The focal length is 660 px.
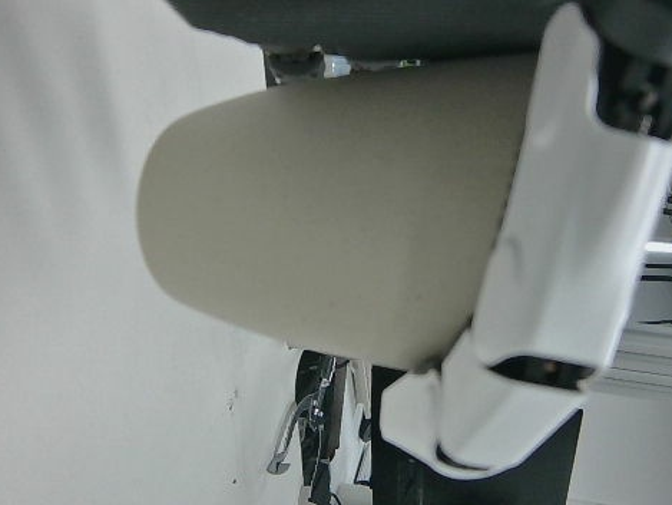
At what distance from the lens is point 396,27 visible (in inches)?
3.58

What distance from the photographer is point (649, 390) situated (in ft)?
1.780

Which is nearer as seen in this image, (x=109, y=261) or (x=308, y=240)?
(x=308, y=240)

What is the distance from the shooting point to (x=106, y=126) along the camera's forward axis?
33.9cm

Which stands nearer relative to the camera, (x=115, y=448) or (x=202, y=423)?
(x=115, y=448)

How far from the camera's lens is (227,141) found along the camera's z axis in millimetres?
135

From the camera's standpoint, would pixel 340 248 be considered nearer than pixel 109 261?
Yes

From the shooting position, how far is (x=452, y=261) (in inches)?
4.08

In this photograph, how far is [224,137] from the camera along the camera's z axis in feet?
0.448

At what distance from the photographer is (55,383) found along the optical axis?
0.327 metres

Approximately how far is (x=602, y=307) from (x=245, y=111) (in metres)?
0.085

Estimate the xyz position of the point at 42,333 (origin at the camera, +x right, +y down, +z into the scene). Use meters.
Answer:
(-0.135, 0.037, 0.314)

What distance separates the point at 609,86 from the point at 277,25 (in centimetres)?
4.6

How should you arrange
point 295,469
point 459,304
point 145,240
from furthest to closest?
point 295,469, point 145,240, point 459,304

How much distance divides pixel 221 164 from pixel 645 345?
1.654ft

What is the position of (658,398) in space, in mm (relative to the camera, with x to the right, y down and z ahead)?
(268, 121, 540)

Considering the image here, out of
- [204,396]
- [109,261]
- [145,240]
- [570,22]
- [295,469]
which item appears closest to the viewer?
[570,22]

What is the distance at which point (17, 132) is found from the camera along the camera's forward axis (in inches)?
11.11

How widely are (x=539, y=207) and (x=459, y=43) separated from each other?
3.3 cm

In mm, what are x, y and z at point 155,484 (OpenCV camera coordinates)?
(-115, 147, 436)

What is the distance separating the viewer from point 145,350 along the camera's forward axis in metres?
0.403

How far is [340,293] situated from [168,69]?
0.309 meters

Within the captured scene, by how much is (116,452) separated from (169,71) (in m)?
0.221
